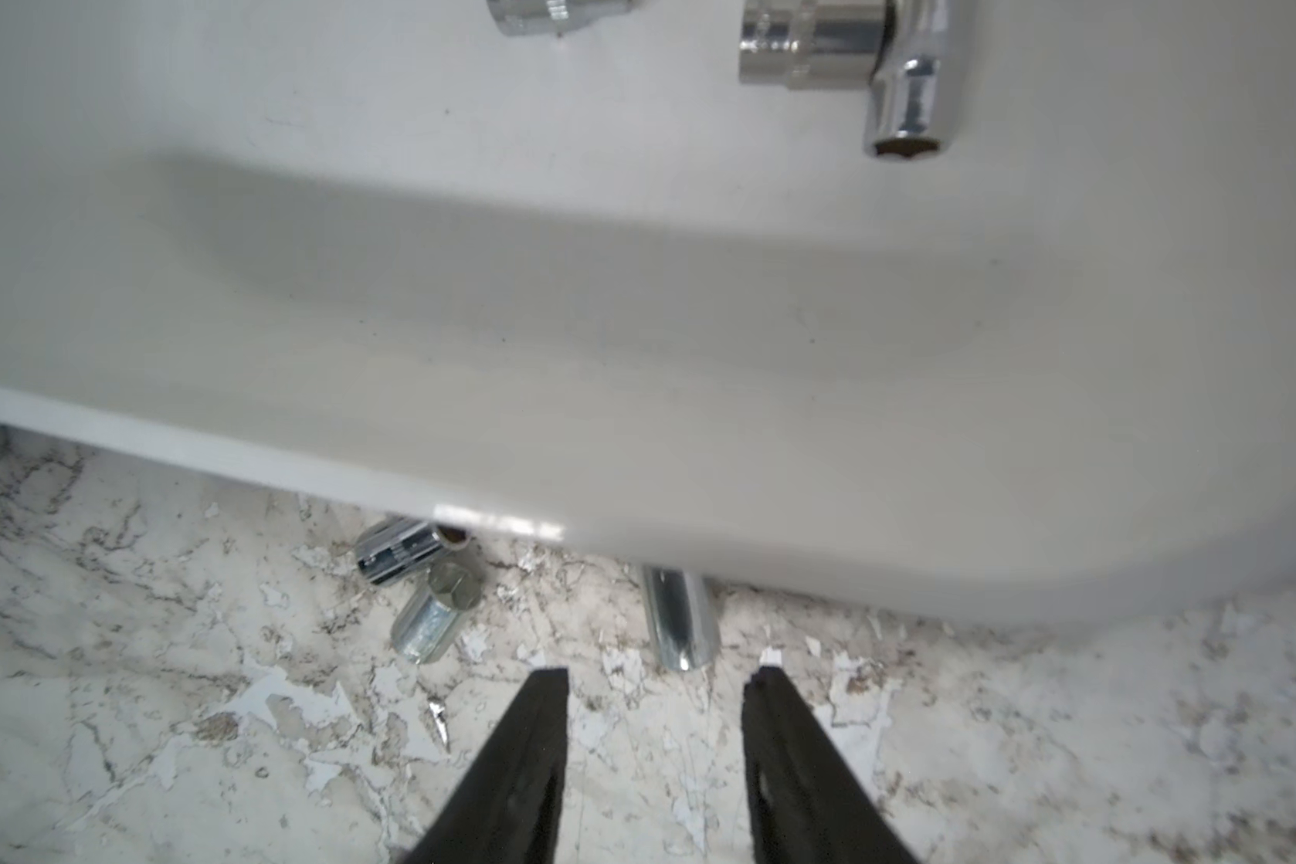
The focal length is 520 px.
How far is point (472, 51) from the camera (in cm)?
12.1
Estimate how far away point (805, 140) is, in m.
0.110
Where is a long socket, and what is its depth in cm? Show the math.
Pixel: (679, 617)
Edge pixels: (647, 621), (713, 611)
Apparent size = sqrt((713 - 647)**2 + (621 - 611)**2) = 67 px
True size ~ 1.7 cm
Distance = focal length * true size / apparent size = 520 * 1.7 / 67 = 13.2 cm
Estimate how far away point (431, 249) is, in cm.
12.9
